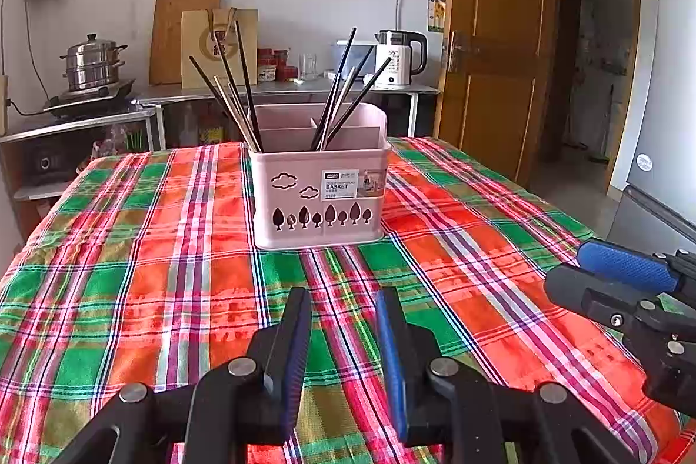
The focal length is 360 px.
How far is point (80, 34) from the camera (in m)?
1.212
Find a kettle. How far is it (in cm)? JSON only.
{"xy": [395, 43], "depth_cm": 131.5}
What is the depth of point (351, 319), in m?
0.298
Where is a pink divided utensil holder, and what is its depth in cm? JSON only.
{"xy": [313, 197], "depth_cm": 37.5}
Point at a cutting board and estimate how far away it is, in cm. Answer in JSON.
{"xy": [169, 3], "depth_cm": 130.3}
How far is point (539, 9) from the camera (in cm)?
149.5
